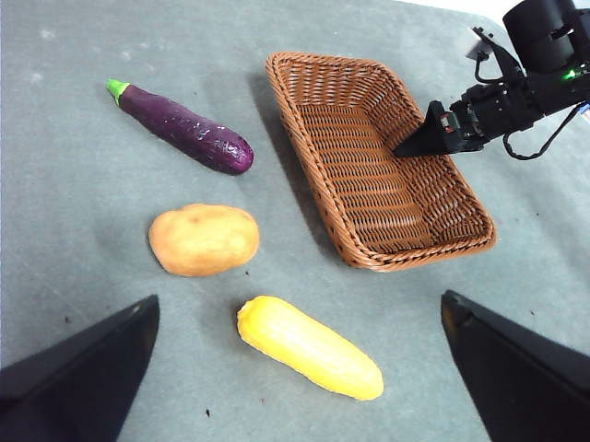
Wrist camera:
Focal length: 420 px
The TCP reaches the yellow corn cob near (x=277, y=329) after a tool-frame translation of 2 centimetres left, 12 centimetres down and 16 centimetres forward.
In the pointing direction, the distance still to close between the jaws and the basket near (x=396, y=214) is 36 centimetres.
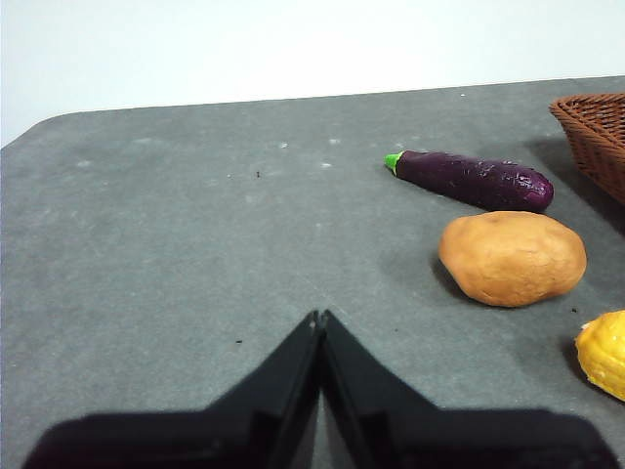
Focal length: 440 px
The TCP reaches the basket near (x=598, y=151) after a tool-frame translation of 24 centimetres right, 0 centimetres up and 27 centimetres forward.
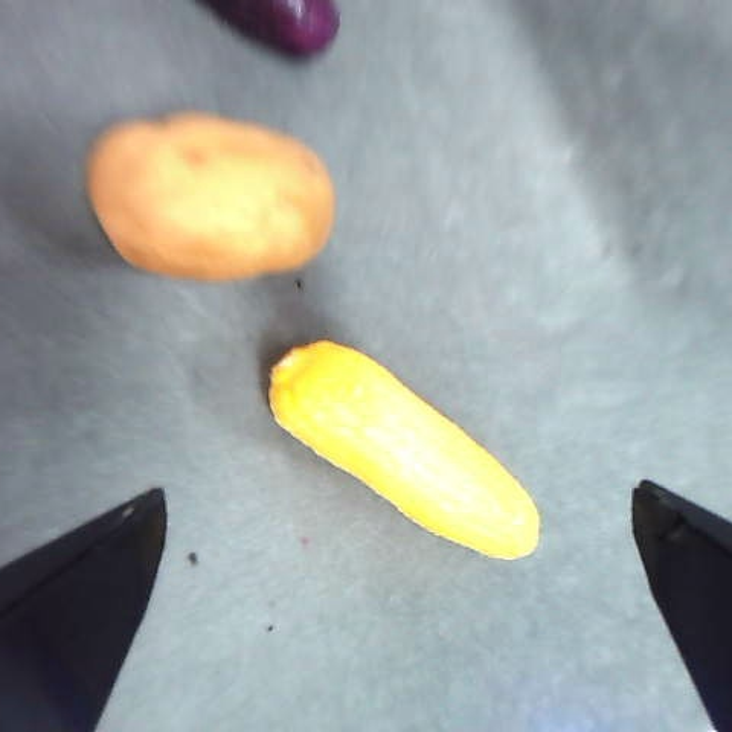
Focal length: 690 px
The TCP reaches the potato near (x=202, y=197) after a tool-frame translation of 7 centimetres left, 4 centimetres up and 13 centimetres forward.
